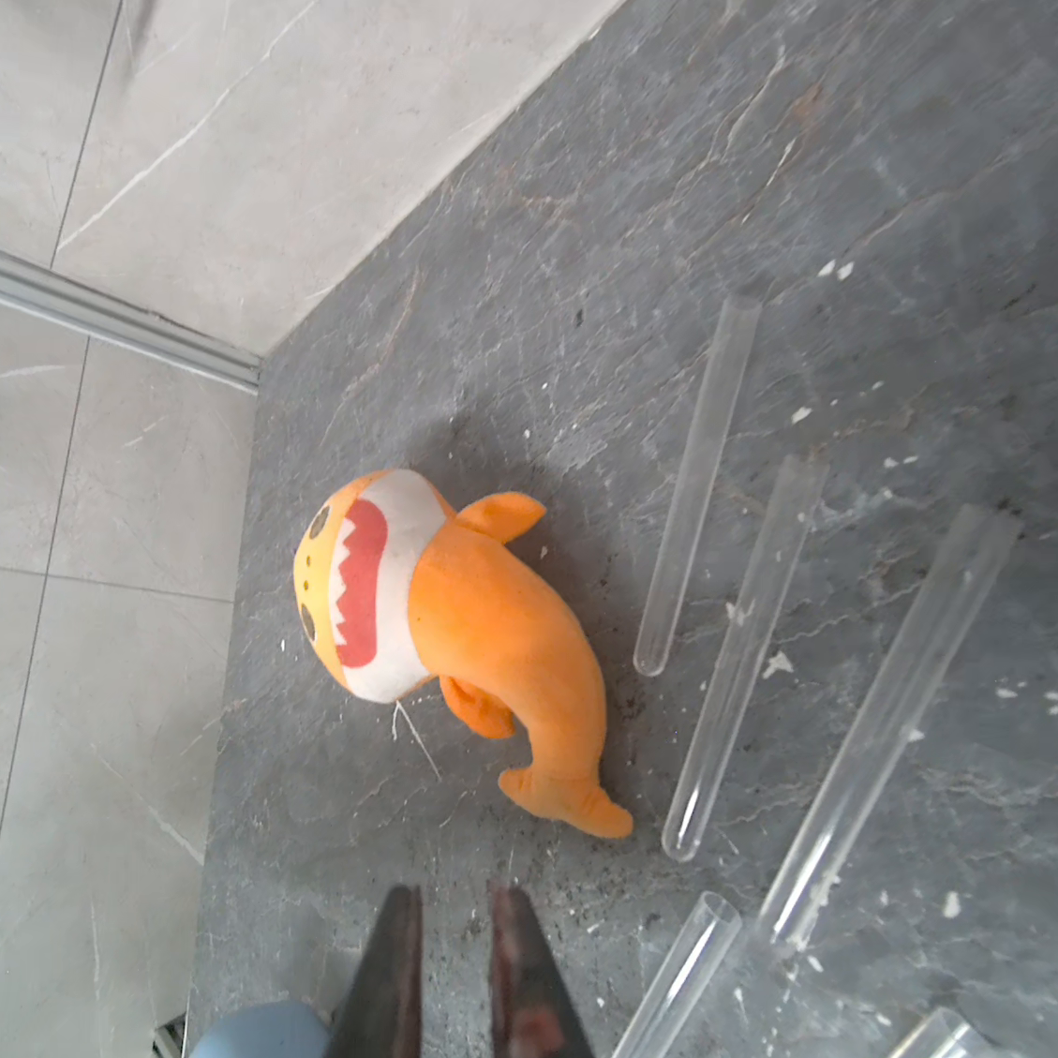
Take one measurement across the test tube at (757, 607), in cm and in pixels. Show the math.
Real size ≈ 15.3 cm
Endpoints: (674, 858), (806, 462)
Size in pixels = √((806 - 674)² + (858 - 462)²) = 417 px
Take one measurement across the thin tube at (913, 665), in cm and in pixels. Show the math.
Real size ≈ 15.1 cm
Endpoints: (770, 943), (993, 513)
Size in pixels = √((993 - 770)² + (943 - 513)²) = 484 px
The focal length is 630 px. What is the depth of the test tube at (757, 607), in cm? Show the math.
Depth = focal length · real size / size in pixels = 630 · 15.3 / 417 = 23.1 cm
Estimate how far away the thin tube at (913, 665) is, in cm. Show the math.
Depth = focal length · real size / size in pixels = 630 · 15.1 / 484 = 19.7 cm
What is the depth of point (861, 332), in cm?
22.7
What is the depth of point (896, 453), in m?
0.213
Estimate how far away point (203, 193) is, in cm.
55.6
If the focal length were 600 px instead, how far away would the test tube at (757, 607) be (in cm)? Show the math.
Depth = focal length · real size / size in pixels = 600 · 15.3 / 417 = 22.0 cm
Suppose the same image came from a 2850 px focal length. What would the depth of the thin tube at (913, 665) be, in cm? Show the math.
Depth = focal length · real size / size in pixels = 2850 · 15.1 / 484 = 88.9 cm
